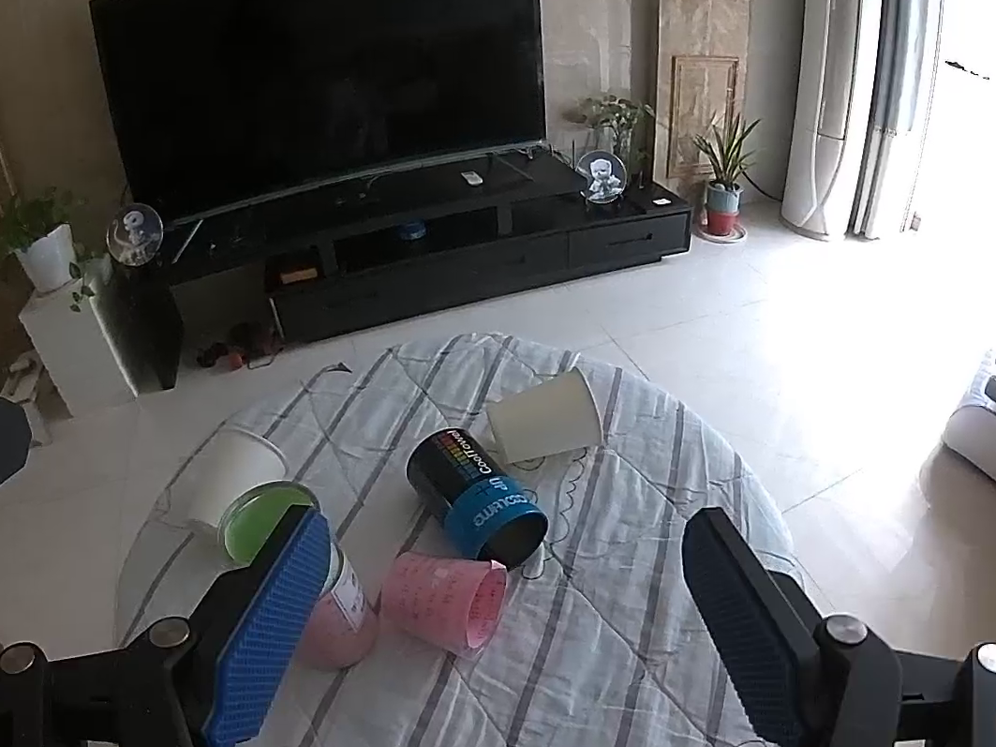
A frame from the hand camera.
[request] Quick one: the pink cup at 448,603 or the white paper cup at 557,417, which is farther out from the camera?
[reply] the white paper cup
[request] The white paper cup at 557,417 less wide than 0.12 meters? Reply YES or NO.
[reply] YES
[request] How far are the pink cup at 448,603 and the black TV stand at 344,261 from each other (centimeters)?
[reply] 163.6 centimeters
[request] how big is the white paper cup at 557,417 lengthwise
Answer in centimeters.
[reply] 8.8 centimeters
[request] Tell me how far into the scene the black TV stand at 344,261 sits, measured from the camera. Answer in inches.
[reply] 71.9 inches
